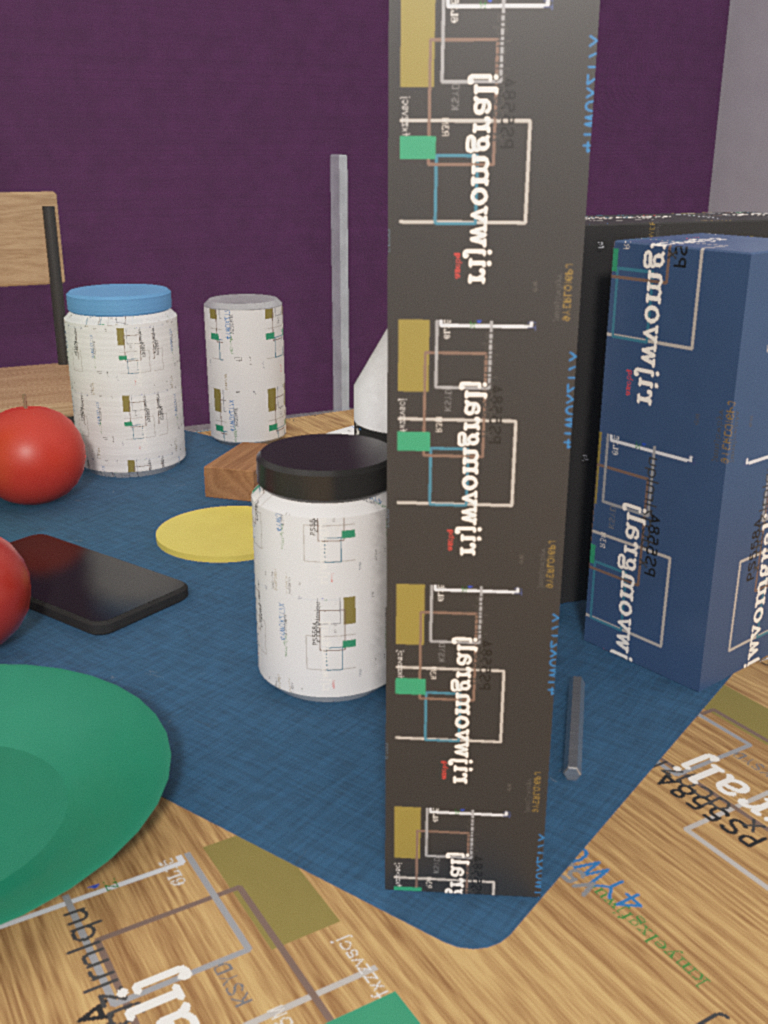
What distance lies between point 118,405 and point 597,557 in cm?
41.6

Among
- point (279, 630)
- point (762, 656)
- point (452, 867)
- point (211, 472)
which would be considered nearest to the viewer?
point (452, 867)

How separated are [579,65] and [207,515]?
49.3 cm

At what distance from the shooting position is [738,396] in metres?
0.448

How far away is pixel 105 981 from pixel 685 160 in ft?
14.591

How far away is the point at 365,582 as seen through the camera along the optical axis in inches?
18.29

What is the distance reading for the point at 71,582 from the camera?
597 mm

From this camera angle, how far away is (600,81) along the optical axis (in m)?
3.976

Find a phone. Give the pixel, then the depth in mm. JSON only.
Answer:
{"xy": [92, 586], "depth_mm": 591}

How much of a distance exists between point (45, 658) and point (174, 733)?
0.347 ft

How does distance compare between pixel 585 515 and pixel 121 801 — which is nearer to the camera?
pixel 121 801

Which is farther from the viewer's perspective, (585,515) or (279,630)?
(585,515)

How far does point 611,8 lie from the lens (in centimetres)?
390.1

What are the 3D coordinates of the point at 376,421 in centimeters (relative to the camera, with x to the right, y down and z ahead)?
(-0.4, -4.7, 53.3)

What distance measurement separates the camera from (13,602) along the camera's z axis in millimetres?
515

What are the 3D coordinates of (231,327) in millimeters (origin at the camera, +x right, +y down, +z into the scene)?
(-126, -152, 854)

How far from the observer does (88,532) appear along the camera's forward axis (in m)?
0.696

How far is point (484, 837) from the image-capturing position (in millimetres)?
353

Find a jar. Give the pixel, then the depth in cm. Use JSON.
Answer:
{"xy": [321, 565], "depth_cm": 45.7}
